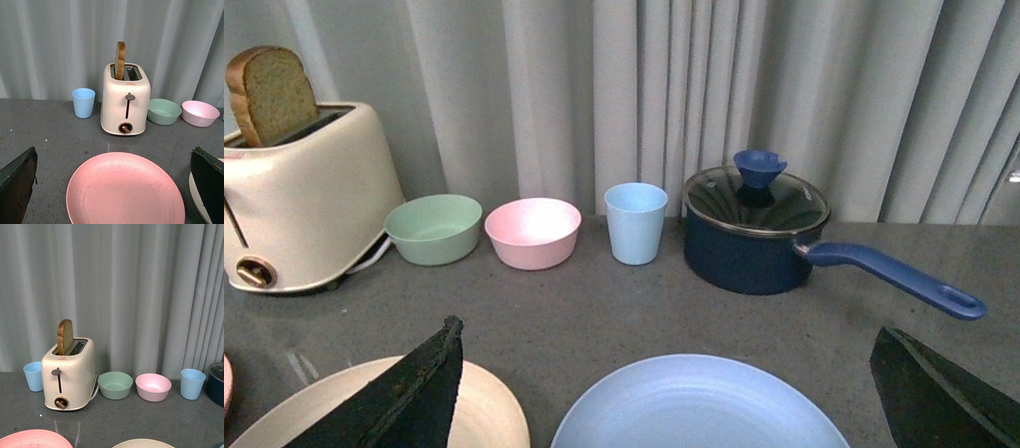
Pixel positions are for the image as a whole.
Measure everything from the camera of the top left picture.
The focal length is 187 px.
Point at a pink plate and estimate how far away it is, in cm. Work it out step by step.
Location: (124, 190)
Endpoints: (67, 188), (177, 188)
Size in the image = 177 − 67 = 110 px
Physical size ≈ 23.0 cm
Distance from the camera = focal length × physical size / size in the image = 187 × 23.0 / 110 = 39.1 cm
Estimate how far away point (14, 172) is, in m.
0.08
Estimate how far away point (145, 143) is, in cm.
55.2
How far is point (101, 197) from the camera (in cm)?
39.4
